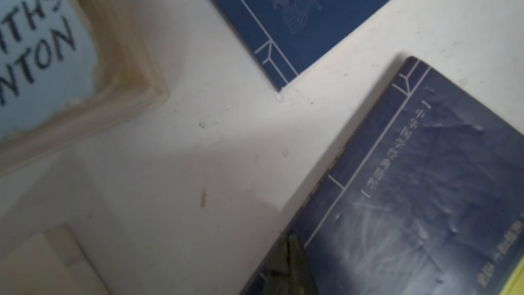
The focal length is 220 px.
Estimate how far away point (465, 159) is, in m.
0.099
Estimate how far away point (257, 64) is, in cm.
11.3
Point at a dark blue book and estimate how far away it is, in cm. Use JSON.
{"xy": [417, 224], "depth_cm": 9.7}
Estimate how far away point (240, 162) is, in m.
0.111
